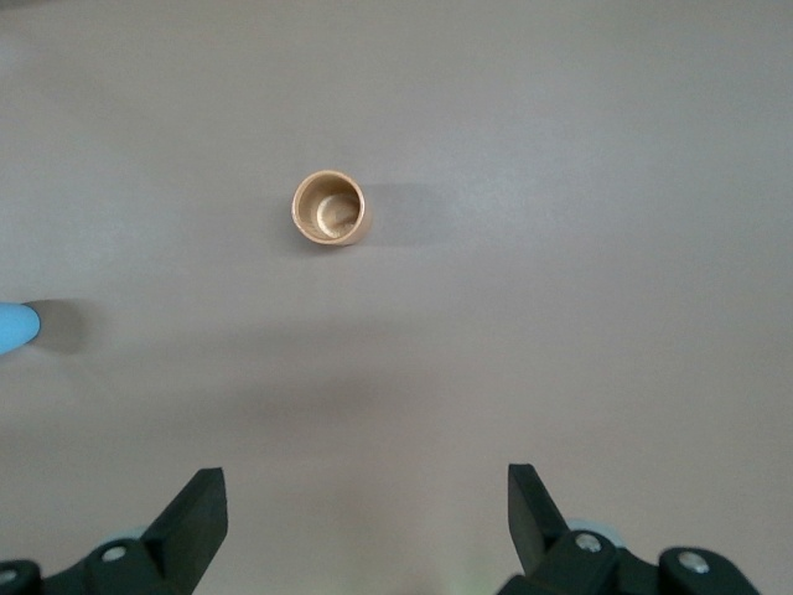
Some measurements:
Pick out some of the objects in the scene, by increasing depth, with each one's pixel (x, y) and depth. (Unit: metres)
1. wooden cup: [328, 207], 0.628 m
2. blue plastic object: [19, 322], 0.638 m

